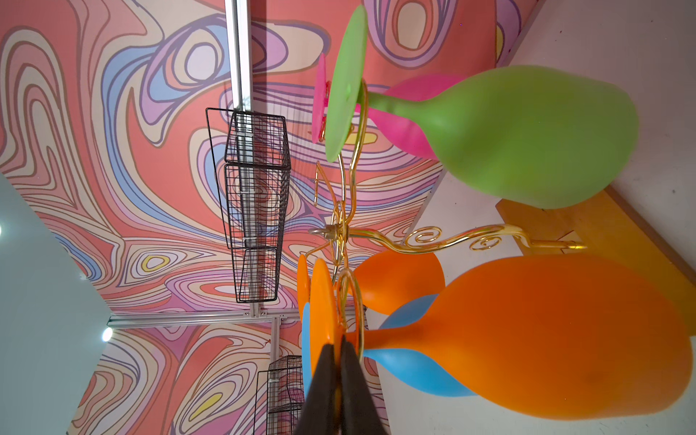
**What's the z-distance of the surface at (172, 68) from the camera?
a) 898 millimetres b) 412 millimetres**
b

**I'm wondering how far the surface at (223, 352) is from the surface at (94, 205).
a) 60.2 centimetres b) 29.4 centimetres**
a

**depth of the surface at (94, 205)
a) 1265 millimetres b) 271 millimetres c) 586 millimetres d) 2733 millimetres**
c

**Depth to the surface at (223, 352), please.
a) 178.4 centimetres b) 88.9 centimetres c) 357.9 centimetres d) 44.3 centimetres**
b

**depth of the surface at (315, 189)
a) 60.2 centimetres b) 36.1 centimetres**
a

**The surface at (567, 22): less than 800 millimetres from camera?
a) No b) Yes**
b

